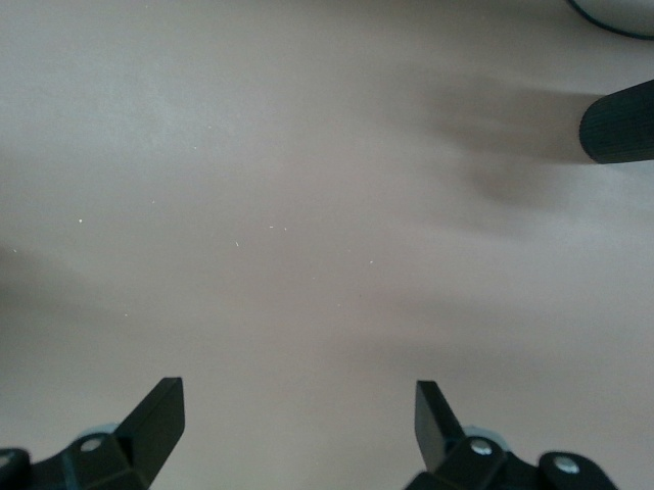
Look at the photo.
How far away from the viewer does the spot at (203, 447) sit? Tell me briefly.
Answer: Estimated at 0.606 meters.
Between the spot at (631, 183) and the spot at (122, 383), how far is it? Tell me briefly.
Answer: Just about 0.807 meters.
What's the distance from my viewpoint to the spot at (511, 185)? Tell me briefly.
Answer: 0.565 meters or so.
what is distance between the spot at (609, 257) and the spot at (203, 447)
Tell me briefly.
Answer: About 0.680 meters, straight-line.
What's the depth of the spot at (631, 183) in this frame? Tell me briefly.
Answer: That's 0.571 meters.
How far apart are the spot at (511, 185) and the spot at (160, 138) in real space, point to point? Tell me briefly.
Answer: I get 0.497 meters.
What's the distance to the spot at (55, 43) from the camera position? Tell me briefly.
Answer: The camera is 0.517 meters from the spot at (55, 43).
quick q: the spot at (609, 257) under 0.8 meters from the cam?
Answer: Yes
